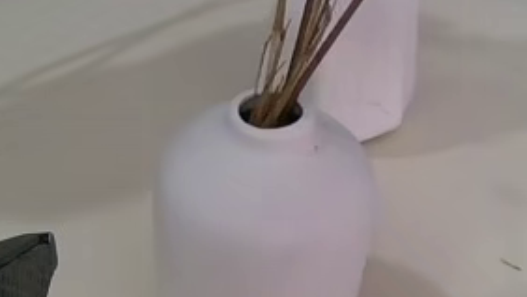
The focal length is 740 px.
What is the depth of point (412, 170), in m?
0.351
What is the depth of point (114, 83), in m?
0.395
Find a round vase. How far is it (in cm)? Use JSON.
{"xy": [264, 210], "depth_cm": 20.8}
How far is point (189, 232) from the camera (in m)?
0.218
